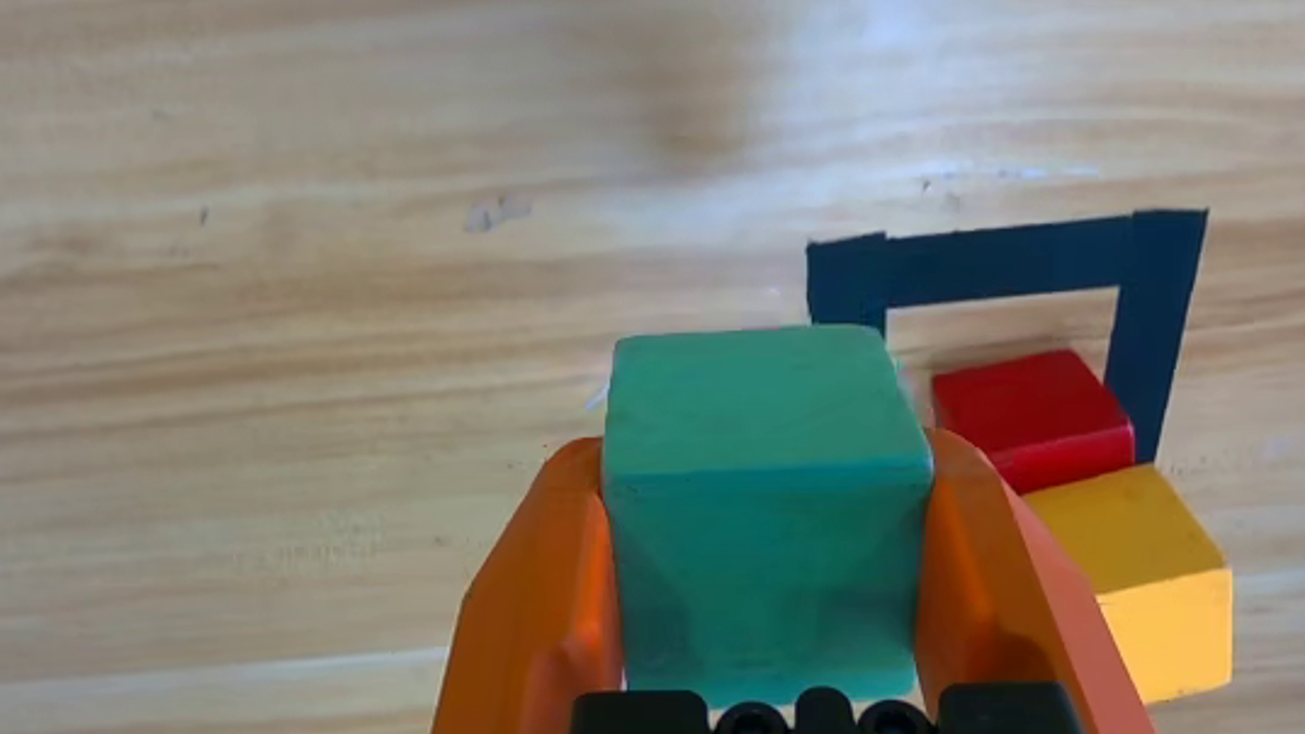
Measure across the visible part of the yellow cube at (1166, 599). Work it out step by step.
Actual span: about 5.4 cm
Edges: (1095, 480), (1218, 687)
Span in the image = sqrt((1218 - 1095)^2 + (687 - 480)^2) = 241 px
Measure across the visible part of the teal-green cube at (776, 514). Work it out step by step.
Actual span: about 3.9 cm
Edges: (613, 525), (923, 506)
Span in the image = sqrt((923 - 613)^2 + (525 - 506)^2) = 311 px
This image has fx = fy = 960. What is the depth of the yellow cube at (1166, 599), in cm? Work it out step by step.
Depth = focal length * actual span / span in the image = 960 * 5.4 / 241 = 21.5 cm
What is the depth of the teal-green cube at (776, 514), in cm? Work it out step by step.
Depth = focal length * actual span / span in the image = 960 * 3.9 / 311 = 12.0 cm
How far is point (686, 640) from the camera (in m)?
0.130
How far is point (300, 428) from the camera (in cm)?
26.7
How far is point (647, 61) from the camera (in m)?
0.218
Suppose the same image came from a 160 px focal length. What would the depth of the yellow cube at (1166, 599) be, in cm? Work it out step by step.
Depth = focal length * actual span / span in the image = 160 * 5.4 / 241 = 3.6 cm
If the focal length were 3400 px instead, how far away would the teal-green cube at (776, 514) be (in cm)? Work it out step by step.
Depth = focal length * actual span / span in the image = 3400 * 3.9 / 311 = 42.6 cm
